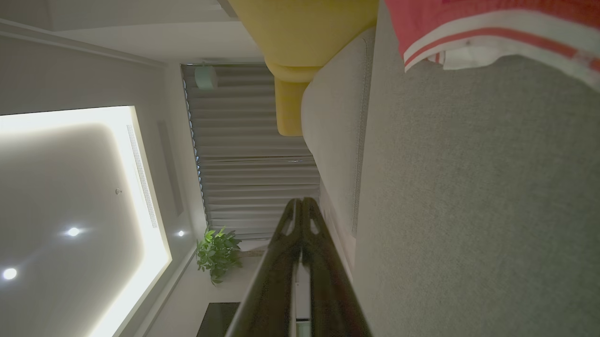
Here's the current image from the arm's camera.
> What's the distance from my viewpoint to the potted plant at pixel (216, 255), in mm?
3199mm.
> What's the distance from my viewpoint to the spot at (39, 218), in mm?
1705mm.
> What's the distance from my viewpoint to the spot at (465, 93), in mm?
159mm.
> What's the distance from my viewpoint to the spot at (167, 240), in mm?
3241mm.
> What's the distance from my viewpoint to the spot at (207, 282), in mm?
3174mm.
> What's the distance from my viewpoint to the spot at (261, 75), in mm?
3421mm.
